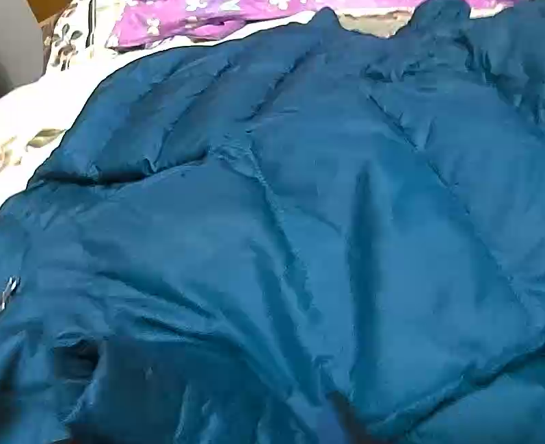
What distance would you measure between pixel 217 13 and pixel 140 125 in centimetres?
47.3

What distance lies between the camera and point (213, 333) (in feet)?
0.490

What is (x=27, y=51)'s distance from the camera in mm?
1353

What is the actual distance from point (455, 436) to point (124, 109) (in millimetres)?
312

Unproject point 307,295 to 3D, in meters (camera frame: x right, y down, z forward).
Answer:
(0.013, 0.026, 0.151)

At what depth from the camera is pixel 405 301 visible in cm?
14.0

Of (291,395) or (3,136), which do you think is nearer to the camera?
(291,395)

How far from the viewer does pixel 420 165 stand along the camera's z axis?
184 millimetres

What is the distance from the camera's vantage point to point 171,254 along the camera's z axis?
0.188m

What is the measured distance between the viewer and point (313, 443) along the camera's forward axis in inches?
4.29

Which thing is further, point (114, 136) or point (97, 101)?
point (97, 101)

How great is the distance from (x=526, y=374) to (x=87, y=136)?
314 millimetres

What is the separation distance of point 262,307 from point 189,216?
75 mm

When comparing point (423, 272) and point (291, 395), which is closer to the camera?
point (291, 395)

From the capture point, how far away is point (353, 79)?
25.3 centimetres

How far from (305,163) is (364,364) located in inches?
4.11

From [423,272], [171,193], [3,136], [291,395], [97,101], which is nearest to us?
[291,395]

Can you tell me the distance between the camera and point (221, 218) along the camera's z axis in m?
0.198

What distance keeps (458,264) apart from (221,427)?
10.2 cm

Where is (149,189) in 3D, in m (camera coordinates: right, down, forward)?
(-0.072, -0.020, 0.241)

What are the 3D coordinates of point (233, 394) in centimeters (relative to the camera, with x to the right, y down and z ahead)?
(-1.1, 5.3, 12.2)

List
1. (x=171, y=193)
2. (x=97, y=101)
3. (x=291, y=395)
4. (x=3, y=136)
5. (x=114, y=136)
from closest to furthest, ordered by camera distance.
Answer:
(x=291, y=395), (x=171, y=193), (x=114, y=136), (x=97, y=101), (x=3, y=136)

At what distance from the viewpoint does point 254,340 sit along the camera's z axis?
143 millimetres
